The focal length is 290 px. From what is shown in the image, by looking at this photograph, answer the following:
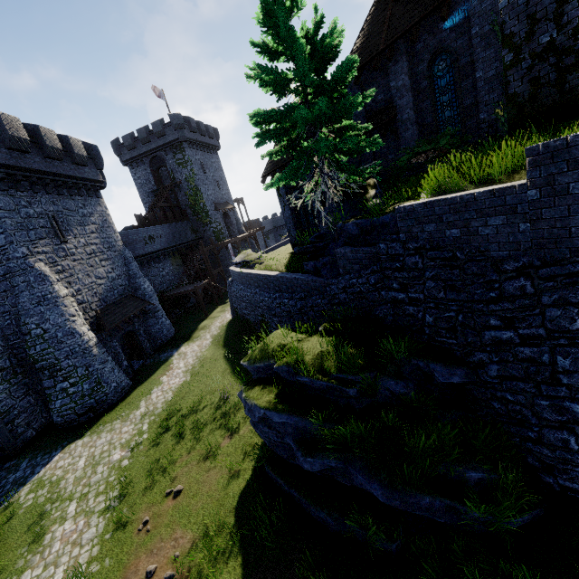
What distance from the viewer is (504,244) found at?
600 cm

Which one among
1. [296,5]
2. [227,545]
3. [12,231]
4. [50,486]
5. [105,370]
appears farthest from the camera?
[105,370]

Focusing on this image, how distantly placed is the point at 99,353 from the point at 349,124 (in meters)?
18.6

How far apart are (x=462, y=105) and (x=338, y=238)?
25.5ft

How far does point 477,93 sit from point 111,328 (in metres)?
24.4

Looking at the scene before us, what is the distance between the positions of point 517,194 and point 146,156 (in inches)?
1787

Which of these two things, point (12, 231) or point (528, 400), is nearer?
point (528, 400)

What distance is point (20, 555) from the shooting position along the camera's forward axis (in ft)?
30.8

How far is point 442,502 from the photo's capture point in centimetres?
586

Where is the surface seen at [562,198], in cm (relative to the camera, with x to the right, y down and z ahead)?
(470, -157, 499)

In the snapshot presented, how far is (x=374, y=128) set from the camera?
15602mm

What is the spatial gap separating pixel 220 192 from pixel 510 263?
4496cm

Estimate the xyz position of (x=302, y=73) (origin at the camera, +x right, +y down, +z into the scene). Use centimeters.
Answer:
(42, -685, 919)

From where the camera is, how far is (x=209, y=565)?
7.34 m

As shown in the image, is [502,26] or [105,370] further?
[105,370]

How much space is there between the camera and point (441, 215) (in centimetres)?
690

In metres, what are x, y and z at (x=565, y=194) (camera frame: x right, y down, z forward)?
(4.71, -1.63, 4.93)

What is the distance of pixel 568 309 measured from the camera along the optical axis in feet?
17.6

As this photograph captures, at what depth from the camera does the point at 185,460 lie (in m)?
11.4

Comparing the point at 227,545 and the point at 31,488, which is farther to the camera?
the point at 31,488

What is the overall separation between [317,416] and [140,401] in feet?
45.0

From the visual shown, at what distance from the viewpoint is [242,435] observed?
11844 mm

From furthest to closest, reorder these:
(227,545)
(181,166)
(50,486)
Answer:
(181,166) > (50,486) > (227,545)
